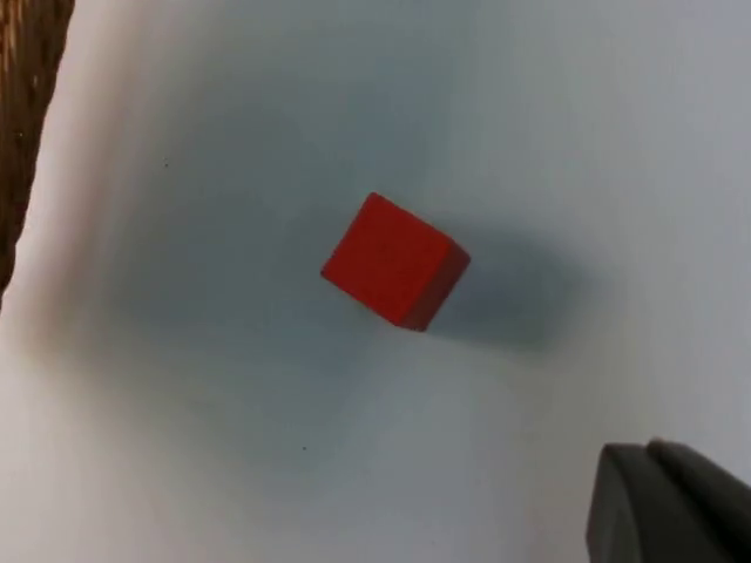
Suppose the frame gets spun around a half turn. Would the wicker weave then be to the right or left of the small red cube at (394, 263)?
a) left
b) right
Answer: b
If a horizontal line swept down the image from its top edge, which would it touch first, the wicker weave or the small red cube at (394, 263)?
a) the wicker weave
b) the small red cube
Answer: a
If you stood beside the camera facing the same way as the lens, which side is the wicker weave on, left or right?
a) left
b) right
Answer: a
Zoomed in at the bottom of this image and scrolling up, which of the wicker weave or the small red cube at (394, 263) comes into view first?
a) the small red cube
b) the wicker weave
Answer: a
